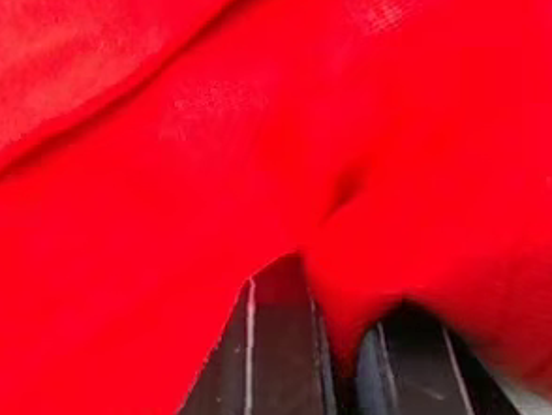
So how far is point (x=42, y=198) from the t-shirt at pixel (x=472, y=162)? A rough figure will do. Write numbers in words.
seventy-one millimetres
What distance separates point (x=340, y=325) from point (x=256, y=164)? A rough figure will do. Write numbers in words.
thirty-six millimetres
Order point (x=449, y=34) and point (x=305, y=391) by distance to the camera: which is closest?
point (x=305, y=391)
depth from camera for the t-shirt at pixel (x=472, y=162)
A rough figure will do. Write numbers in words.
seventy-five millimetres
